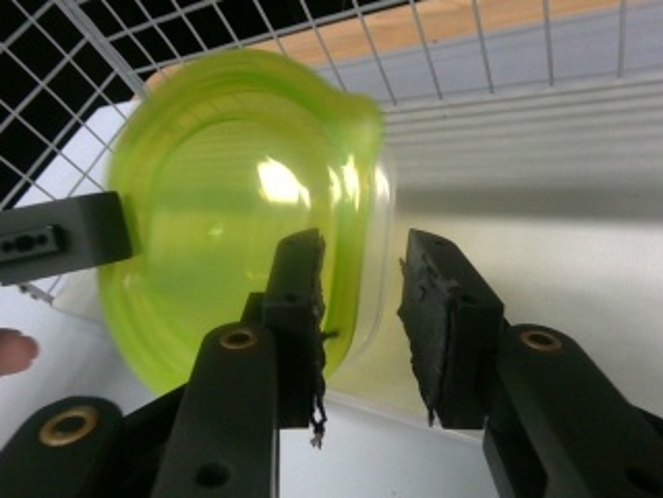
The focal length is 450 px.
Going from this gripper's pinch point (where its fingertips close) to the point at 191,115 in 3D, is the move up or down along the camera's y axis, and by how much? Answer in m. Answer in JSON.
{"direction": "up", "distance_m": 0.048}

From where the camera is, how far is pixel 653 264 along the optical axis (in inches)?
5.48

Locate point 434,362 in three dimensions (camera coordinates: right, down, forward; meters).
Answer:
(0.019, 0.021, 0.085)

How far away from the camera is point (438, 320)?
8.2cm

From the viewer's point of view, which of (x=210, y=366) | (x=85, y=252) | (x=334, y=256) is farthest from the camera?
(x=85, y=252)

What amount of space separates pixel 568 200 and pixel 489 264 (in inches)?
1.46

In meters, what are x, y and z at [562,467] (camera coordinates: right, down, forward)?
(0.027, 0.025, 0.053)

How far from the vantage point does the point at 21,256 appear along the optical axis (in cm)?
13.3

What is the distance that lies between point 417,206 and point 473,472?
10.2cm

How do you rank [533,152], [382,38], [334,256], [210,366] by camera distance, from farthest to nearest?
[382,38] → [533,152] → [334,256] → [210,366]

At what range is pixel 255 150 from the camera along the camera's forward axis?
0.136 metres

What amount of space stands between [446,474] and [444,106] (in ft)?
0.537

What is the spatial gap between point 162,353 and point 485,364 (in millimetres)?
100

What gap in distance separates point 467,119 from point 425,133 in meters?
0.020

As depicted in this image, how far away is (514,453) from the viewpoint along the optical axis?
70mm

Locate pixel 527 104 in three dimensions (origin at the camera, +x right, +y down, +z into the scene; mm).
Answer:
(86, -64, 201)

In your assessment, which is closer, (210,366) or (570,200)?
(210,366)

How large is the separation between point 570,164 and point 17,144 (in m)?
0.641

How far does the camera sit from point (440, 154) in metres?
0.205

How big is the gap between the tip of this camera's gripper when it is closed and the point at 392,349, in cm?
6.6

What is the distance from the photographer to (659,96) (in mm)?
175

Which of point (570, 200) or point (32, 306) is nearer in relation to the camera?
point (570, 200)

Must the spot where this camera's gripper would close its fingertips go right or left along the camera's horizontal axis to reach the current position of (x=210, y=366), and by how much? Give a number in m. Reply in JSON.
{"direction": "left", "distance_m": 0.022}

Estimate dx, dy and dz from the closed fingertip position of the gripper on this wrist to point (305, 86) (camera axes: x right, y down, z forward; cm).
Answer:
(-1.2, -5.0, 0.8)

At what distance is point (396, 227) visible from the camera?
0.192 m

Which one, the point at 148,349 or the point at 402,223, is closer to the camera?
the point at 148,349

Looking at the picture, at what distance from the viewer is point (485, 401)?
0.079 meters
